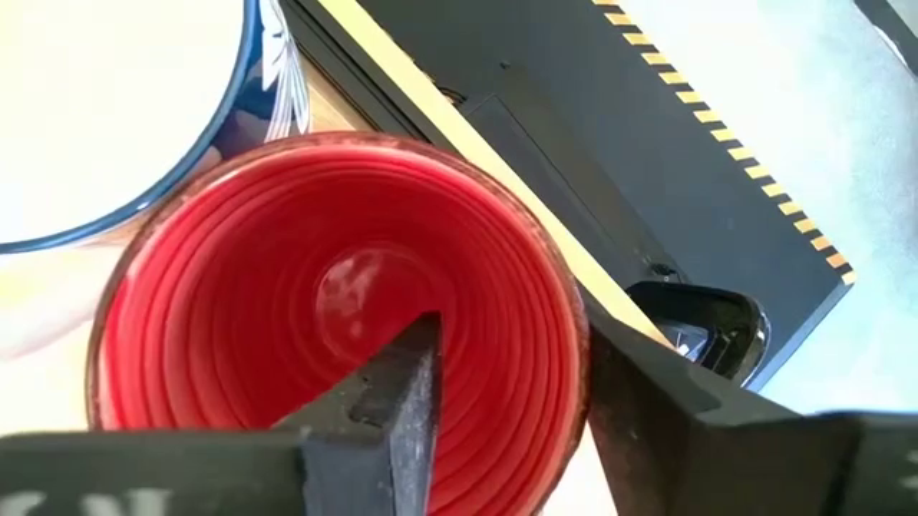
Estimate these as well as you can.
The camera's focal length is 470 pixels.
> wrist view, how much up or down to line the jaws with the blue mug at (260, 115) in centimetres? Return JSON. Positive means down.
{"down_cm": -5.0}
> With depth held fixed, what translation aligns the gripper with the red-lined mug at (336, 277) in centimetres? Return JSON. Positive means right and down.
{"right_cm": -4.7, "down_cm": -0.3}
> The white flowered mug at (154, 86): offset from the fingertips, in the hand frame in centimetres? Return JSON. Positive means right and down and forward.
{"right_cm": -5.9, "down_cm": -5.5, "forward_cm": -1.8}
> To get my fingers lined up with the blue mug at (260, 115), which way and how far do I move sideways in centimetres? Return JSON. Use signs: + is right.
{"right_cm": -4.7}
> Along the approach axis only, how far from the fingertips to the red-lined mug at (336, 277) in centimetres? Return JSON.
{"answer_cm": 3.0}
